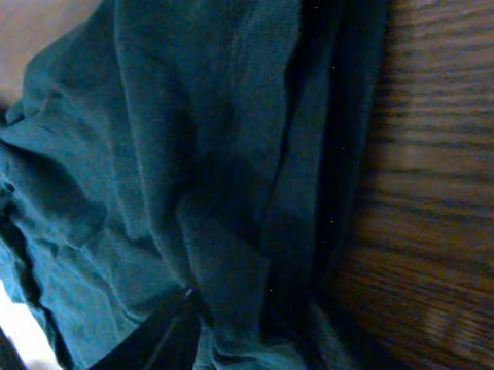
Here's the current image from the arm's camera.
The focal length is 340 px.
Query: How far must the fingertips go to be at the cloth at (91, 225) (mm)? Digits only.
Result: 129
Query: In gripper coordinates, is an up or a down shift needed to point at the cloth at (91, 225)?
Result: down
